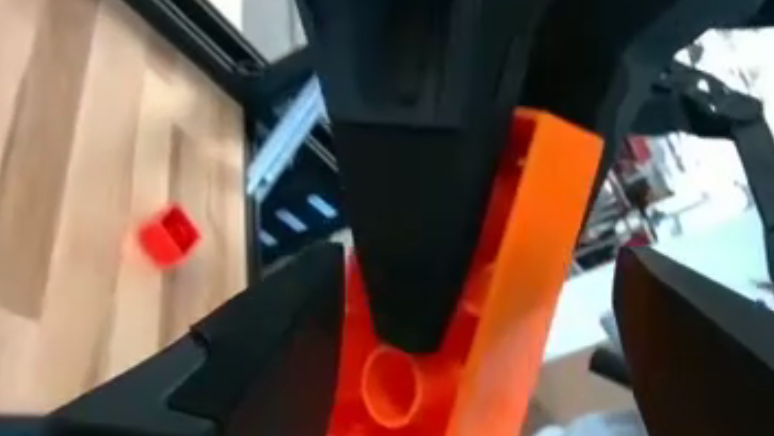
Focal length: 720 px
Prompt: What is the two-direction offset between the gripper axis and the orange block at x=429, y=410? Give it in millimeters.
Response: left: 10 / down: 19

